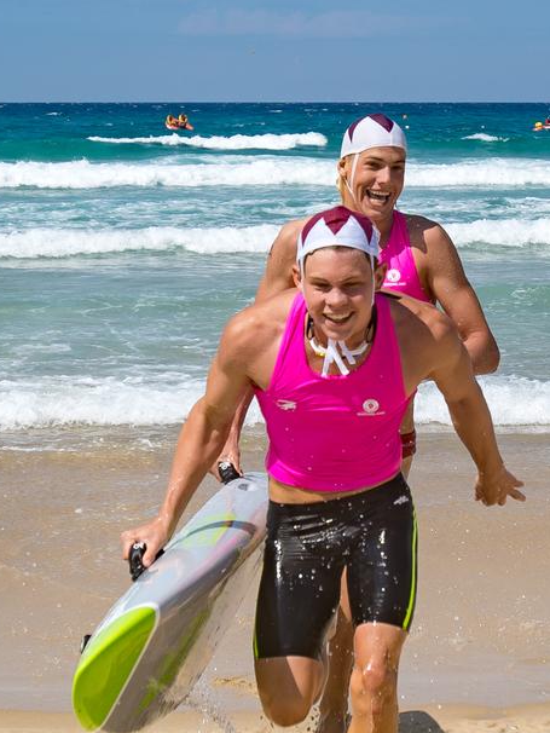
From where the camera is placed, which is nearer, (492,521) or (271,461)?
(271,461)

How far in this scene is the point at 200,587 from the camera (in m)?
3.87

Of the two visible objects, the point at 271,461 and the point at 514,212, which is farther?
the point at 514,212

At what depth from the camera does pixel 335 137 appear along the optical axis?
47767 mm

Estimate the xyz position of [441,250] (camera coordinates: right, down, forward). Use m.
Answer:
(0.56, -0.39, 4.31)

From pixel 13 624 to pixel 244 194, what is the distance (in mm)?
22209

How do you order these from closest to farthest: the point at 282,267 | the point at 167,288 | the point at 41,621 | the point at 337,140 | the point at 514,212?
1. the point at 282,267
2. the point at 41,621
3. the point at 167,288
4. the point at 514,212
5. the point at 337,140

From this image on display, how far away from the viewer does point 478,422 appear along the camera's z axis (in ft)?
12.6

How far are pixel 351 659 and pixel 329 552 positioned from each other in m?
0.69

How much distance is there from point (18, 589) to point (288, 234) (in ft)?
8.53

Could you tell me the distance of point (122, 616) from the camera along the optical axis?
362cm

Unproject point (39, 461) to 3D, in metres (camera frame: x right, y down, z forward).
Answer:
(-1.46, 0.59, 7.95)

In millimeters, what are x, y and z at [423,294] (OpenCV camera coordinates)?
(504, -244, 4321)

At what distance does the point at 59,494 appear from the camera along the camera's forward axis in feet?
23.8

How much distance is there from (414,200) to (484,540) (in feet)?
67.1

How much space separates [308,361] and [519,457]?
472 centimetres

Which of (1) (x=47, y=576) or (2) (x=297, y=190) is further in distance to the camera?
(2) (x=297, y=190)

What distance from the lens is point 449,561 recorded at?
623cm

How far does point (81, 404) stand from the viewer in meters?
9.16

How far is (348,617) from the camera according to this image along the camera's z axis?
13.6 feet

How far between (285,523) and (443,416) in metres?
5.37

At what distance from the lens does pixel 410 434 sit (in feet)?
13.8

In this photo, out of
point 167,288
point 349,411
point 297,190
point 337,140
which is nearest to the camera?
point 349,411
